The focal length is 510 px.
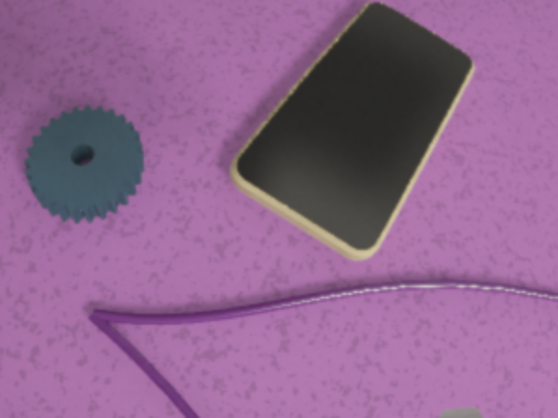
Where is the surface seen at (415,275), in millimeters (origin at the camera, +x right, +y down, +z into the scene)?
(58, 28, 212)

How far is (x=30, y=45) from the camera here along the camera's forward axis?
0.23 meters

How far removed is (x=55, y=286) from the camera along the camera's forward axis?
0.19 m

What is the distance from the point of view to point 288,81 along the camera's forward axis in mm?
246

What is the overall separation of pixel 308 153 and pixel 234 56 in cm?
6.9

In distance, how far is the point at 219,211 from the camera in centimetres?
21.0

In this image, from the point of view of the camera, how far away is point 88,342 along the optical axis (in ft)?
0.59

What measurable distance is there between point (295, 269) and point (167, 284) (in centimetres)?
5.2

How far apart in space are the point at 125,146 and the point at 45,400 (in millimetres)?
104

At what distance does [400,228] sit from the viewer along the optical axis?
22.1 cm

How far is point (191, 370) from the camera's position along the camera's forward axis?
0.594 ft

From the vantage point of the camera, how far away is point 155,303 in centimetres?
19.0

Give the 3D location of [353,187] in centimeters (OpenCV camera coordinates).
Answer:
(3.2, -0.9, 21.6)
